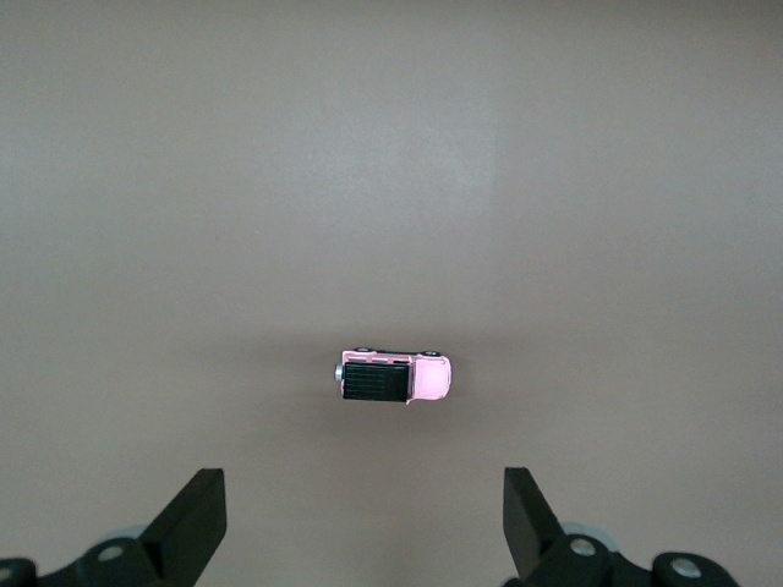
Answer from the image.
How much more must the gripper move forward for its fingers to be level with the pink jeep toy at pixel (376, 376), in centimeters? The pink jeep toy at pixel (376, 376) is 34.9 cm ahead.
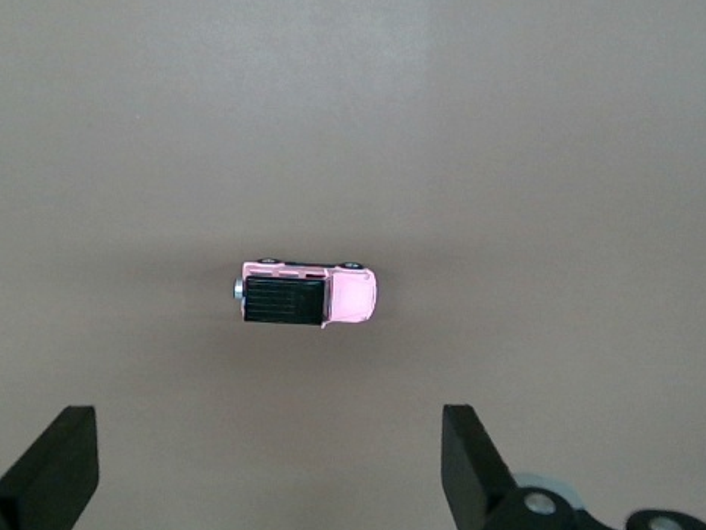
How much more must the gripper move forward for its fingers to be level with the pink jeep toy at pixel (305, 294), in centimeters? The pink jeep toy at pixel (305, 294) is 35.5 cm ahead.
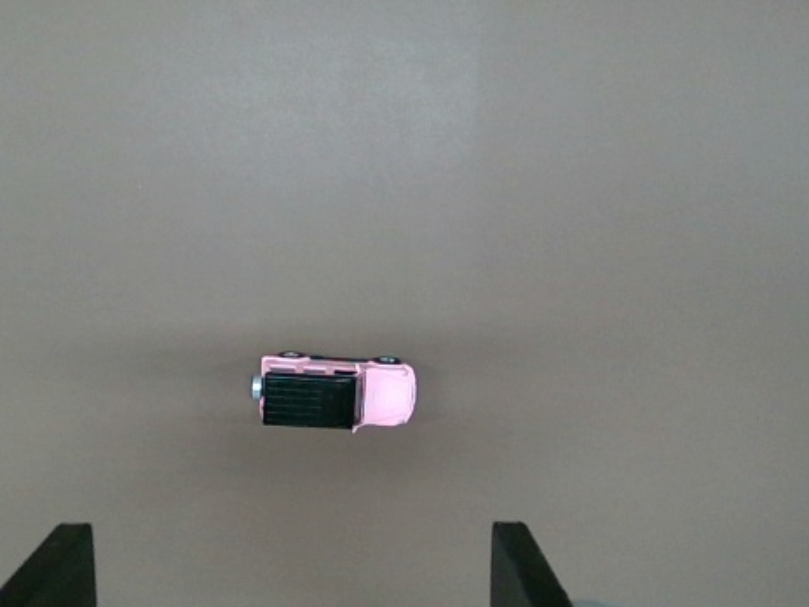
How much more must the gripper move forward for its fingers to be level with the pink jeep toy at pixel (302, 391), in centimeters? The pink jeep toy at pixel (302, 391) is 35.1 cm ahead.
